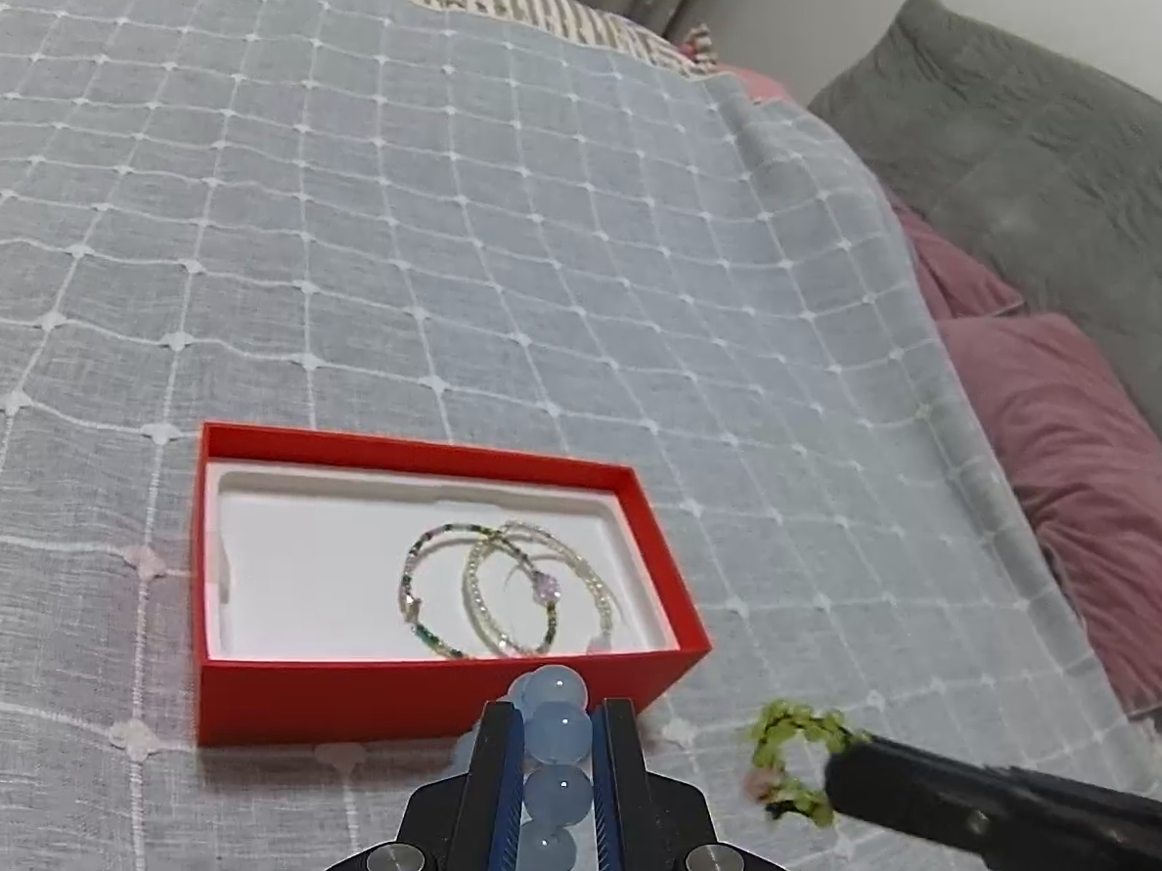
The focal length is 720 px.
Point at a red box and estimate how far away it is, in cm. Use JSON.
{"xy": [248, 698], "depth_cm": 19.2}
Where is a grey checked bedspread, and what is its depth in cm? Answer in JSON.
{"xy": [96, 199], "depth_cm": 36.9}
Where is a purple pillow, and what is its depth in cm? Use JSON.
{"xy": [955, 283], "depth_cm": 96.0}
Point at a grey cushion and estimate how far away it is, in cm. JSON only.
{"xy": [1123, 217], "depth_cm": 83.0}
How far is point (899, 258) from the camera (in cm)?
69.8
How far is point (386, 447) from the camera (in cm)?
25.9
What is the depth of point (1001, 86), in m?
1.034
